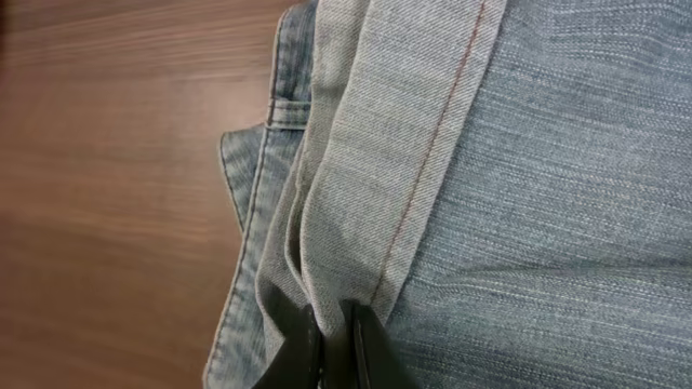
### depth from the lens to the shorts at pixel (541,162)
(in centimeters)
13.8

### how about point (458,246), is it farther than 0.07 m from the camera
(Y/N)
Y

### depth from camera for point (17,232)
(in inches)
9.8

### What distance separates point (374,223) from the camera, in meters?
0.137

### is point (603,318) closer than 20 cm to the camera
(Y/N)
Y

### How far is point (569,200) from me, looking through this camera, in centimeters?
13.6

